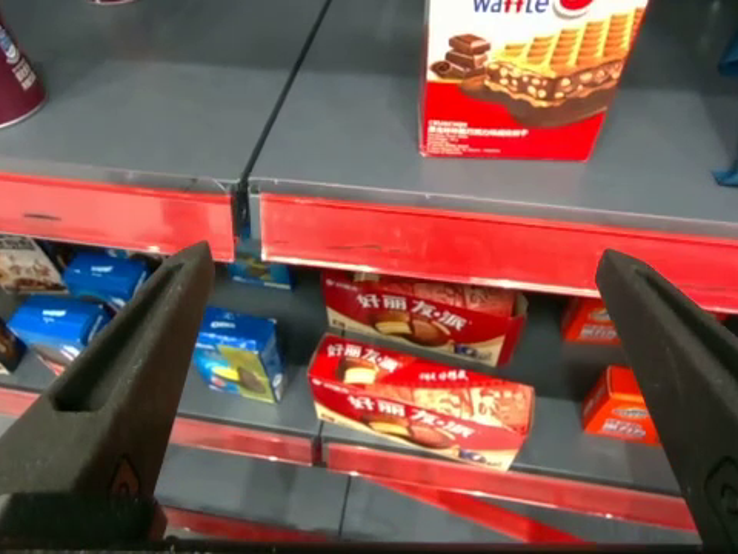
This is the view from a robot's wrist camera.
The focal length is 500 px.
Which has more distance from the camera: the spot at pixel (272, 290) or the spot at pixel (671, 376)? spot at pixel (272, 290)
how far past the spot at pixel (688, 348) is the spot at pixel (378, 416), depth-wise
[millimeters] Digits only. 470
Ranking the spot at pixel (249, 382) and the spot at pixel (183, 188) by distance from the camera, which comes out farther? spot at pixel (249, 382)
